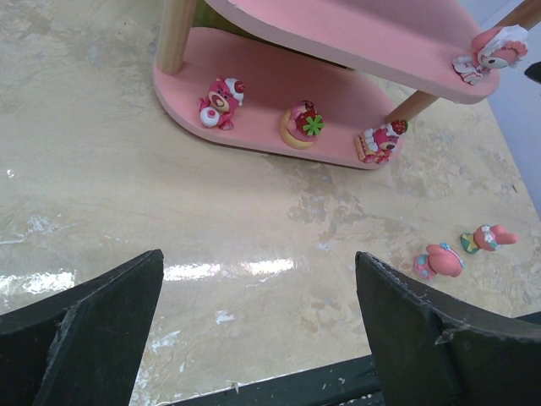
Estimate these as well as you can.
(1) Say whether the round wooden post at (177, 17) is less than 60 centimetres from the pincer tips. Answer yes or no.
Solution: Yes.
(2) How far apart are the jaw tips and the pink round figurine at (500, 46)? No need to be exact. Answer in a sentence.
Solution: Measured at the fingertips, my distance to the pink round figurine at (500, 46) is 33 centimetres.
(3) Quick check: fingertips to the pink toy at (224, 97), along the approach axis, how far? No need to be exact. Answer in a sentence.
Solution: The forward offset of the pink toy at (224, 97) from the gripper's fingertips along the gripper's axis is 25 centimetres.
